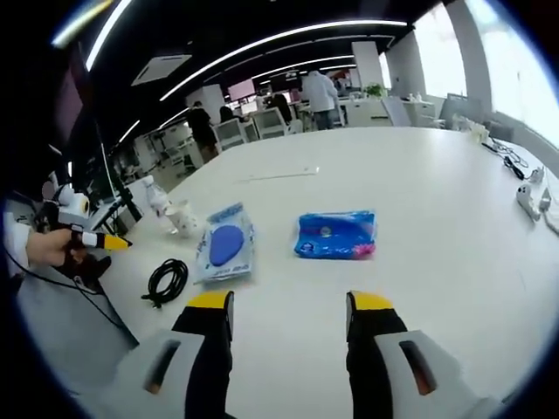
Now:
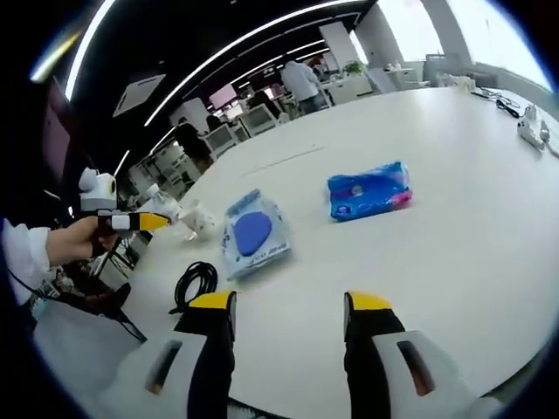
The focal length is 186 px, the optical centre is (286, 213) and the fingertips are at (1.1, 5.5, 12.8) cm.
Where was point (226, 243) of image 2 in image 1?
[202, 247]
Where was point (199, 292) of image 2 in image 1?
[170, 287]
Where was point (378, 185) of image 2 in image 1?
[347, 231]
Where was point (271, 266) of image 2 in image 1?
[231, 282]
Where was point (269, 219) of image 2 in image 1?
[242, 236]
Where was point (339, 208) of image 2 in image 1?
[304, 244]
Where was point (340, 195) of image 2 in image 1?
[309, 232]
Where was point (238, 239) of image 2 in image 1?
[212, 248]
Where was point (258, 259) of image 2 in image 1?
[222, 273]
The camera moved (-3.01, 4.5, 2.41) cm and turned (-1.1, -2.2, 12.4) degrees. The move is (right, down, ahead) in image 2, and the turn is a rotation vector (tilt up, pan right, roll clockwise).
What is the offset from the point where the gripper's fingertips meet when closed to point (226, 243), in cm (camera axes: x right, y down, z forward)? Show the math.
In image 1: (202, 247)
Lens distortion: too large to triangulate
Estimated depth ≈ 34.7 cm
Right of the camera ≈ -11.8 cm
Down from the camera ≈ 5.8 cm
From the fingertips = (right, down, depth) - fingertips = (-11.8, 5.8, 34.7) - (1.1, 5.5, 12.8) = (-12.9, 0.3, 21.9) cm
Between the fingers? no
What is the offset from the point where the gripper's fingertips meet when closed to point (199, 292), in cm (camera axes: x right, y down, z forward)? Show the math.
In image 1: (170, 287)
Lens distortion: too large to triangulate
Estimated depth ≈ 26.9 cm
Right of the camera ≈ -14.8 cm
Down from the camera ≈ 13.5 cm
From the fingertips = (right, down, depth) - fingertips = (-14.8, 13.5, 26.9) - (1.1, 5.5, 12.8) = (-15.9, 8.0, 14.1) cm
Between the fingers? no
